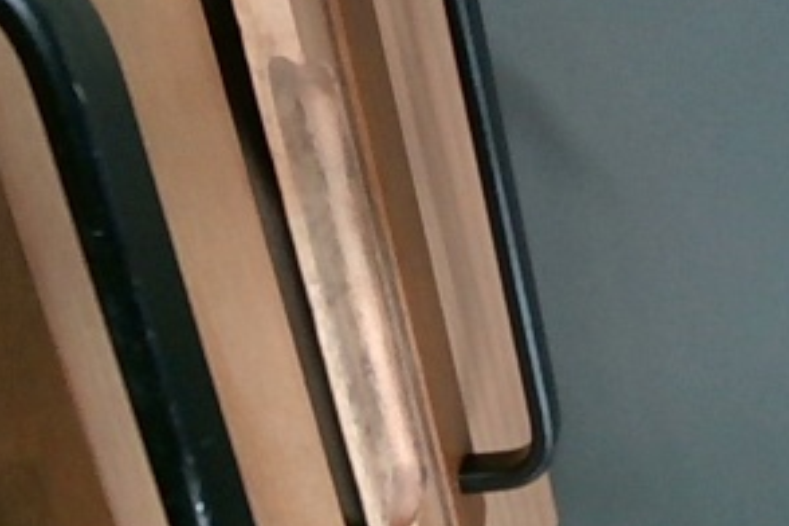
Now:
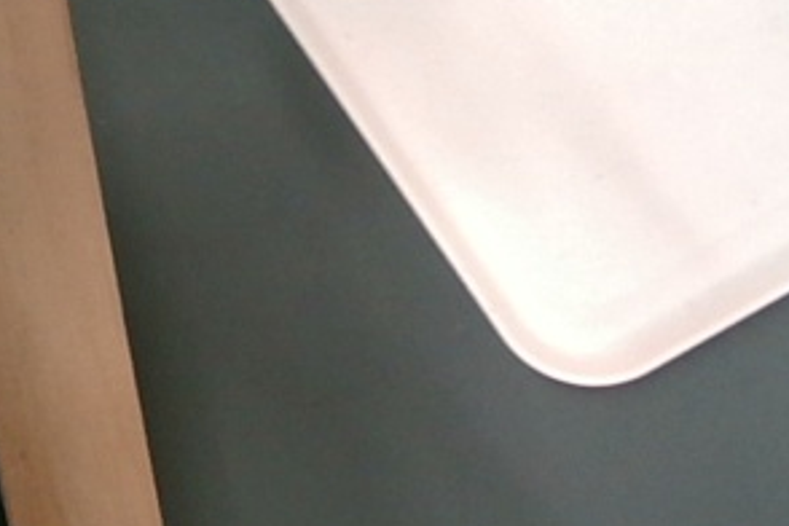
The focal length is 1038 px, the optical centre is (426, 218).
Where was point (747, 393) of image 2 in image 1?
out of view
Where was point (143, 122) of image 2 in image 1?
out of view
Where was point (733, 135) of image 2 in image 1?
out of view
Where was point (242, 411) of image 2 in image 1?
out of view
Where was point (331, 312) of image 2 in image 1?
out of view
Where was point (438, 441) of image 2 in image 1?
out of view
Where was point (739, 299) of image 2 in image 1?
out of view
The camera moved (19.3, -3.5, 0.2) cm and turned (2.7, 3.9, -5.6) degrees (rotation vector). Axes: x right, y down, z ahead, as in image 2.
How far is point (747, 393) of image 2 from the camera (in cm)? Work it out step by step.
In image 1: out of view, so can't triangulate
Depth ~ 34.8 cm
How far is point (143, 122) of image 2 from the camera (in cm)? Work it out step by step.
In image 1: out of view, so can't triangulate
Depth ~ 37.2 cm
